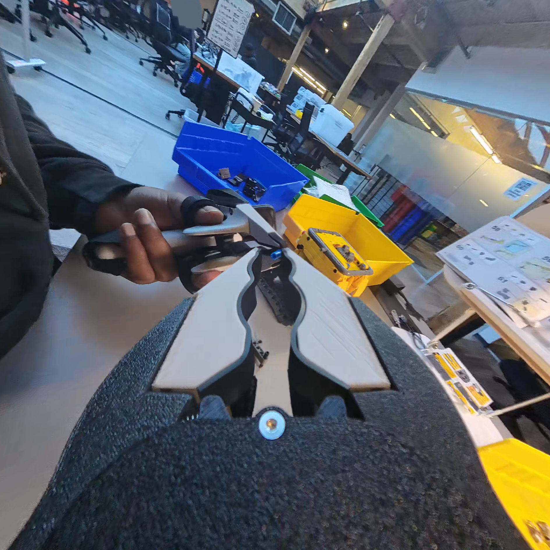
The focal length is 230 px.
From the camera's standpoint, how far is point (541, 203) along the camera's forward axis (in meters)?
3.026

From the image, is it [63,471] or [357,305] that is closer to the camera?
[63,471]

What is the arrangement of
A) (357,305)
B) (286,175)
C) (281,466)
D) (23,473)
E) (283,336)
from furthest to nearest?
1. (286,175)
2. (283,336)
3. (23,473)
4. (357,305)
5. (281,466)

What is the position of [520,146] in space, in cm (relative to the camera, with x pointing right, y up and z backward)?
(367.8, 192.4, -349.5)

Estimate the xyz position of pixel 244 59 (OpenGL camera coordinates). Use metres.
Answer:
(-0.620, 4.445, -4.802)

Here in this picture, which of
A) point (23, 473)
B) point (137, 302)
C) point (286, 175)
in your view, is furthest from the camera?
point (286, 175)

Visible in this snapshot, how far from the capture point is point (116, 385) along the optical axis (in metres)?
0.063

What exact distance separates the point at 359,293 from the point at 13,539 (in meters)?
0.378

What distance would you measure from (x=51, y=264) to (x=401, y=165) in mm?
5975

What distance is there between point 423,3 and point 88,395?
6.135 metres

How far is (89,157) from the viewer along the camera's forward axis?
0.235 metres

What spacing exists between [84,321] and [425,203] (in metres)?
5.389

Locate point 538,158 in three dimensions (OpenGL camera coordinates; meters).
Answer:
(3.755, 1.661, -3.325)

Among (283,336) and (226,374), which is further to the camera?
(283,336)

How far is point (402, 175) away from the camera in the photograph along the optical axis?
15.971 feet

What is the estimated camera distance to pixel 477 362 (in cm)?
252.0

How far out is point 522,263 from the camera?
0.378 metres

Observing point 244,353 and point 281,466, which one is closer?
point 281,466

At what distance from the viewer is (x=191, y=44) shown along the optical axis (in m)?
2.350

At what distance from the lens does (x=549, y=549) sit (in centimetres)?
29.4

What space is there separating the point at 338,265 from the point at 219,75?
2.769m

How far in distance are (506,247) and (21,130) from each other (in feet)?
2.092

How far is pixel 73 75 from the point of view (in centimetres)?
232.7
